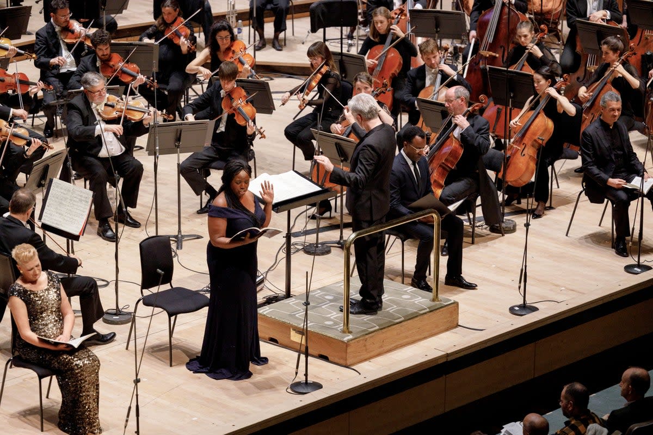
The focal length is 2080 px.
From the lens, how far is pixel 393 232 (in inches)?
533

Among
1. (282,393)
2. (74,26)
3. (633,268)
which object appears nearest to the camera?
(282,393)

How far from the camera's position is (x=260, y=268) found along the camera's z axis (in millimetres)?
14461

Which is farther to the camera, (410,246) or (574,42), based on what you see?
(574,42)

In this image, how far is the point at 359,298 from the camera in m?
12.8

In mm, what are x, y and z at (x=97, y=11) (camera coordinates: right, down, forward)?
(-2121, -1909, 19250)

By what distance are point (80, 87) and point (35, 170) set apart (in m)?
4.75

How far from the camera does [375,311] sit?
12.4 m

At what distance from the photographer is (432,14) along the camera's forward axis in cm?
1858

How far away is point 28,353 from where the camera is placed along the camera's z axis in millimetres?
10312

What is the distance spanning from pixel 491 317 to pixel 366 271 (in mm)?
1270

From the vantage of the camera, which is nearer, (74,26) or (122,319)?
(122,319)

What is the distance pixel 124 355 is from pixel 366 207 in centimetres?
164

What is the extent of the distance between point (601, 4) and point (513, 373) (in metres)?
7.63

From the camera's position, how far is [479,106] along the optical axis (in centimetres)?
1459

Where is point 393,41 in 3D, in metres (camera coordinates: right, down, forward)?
(0.59, -1.55, 18.25)

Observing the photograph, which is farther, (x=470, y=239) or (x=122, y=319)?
(x=470, y=239)

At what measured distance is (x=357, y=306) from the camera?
41.0 feet

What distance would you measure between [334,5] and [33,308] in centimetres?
786

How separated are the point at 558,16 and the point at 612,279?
7.61 m

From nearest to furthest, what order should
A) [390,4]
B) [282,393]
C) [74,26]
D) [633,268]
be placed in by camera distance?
[282,393] < [633,268] < [74,26] < [390,4]

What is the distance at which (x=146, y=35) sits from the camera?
1889 cm

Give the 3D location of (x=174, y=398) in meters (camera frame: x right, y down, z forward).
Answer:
(-0.80, 0.96, 10.95)
